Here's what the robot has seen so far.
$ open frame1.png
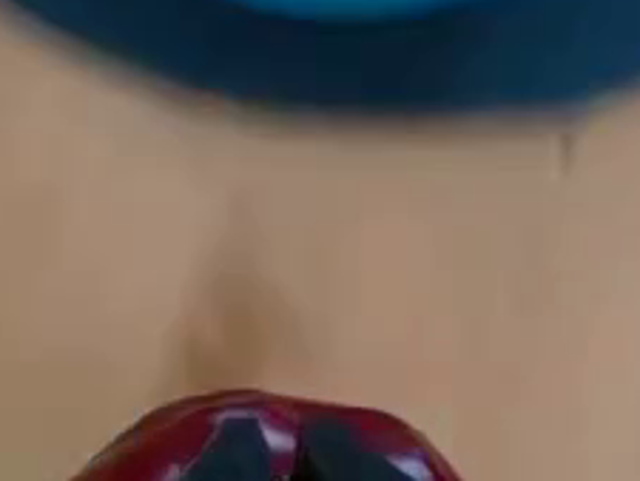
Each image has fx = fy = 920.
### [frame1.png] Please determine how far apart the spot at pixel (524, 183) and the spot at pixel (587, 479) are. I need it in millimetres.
About 91 mm.

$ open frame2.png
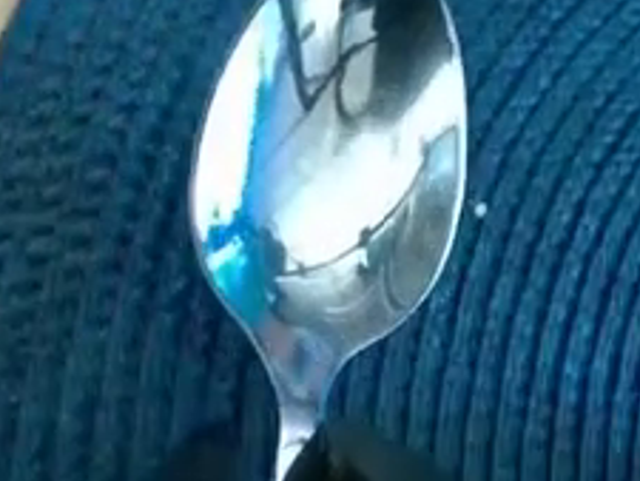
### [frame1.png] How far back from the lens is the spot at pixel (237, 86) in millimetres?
About 275 mm.

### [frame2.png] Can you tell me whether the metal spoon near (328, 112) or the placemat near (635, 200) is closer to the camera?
The metal spoon.

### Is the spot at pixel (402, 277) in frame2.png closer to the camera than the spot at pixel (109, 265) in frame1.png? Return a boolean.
True

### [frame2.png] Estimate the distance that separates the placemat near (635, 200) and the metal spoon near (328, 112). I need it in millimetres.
About 63 mm.

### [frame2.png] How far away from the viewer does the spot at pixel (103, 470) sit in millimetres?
About 108 mm.

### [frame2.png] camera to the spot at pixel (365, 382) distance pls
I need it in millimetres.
About 123 mm.

